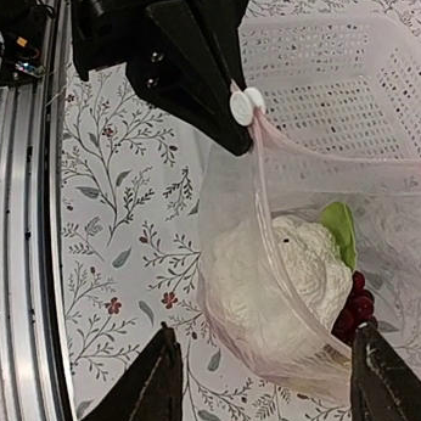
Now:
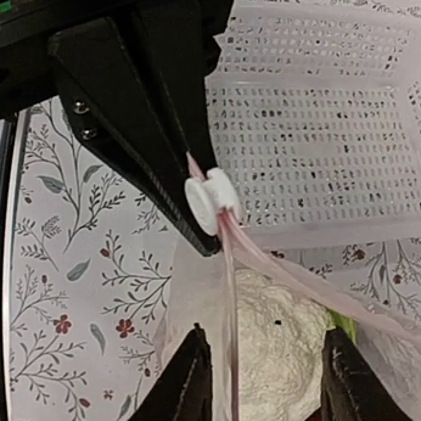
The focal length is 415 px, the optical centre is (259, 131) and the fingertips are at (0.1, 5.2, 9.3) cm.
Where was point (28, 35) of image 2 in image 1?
[129, 5]
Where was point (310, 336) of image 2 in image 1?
[315, 246]
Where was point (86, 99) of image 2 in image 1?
[166, 45]
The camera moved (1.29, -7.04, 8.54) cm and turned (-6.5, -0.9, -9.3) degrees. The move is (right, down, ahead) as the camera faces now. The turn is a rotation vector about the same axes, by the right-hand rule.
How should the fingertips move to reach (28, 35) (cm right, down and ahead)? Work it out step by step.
Match in image 1: (129, 5)
Lens distortion: too large to triangulate
Depth by eye ≈ 10.2 cm
Right of the camera ≈ -6.5 cm
Down from the camera ≈ -2.7 cm
From the fingertips = (right, down, depth) − fingertips = (-6.5, -2.7, 10.2) − (0.1, 5.2, 9.3) = (-6.6, -7.9, 0.9) cm
Between the fingers? no
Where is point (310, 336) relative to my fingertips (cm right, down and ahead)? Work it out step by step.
Match in image 1: (315, 246)
Lens distortion: too large to triangulate
Depth by eye ≈ 21.6 cm
Right of the camera ≈ 2.9 cm
Down from the camera ≈ 11.7 cm
From the fingertips = (right, down, depth) − fingertips = (2.9, 11.7, 21.6) − (0.1, 5.2, 9.3) = (2.8, 6.5, 12.3) cm
Between the fingers? no
